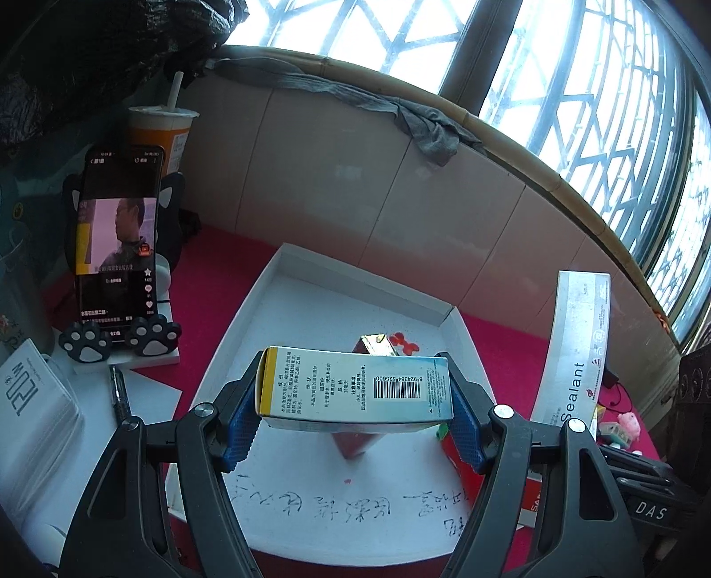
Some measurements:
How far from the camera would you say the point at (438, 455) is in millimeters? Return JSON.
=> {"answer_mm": 208}
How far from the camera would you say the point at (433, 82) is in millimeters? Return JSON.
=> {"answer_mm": 431}
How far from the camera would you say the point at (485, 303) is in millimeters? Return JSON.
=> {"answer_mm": 462}
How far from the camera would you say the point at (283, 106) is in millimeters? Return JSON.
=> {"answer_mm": 291}
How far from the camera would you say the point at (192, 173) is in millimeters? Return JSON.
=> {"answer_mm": 330}
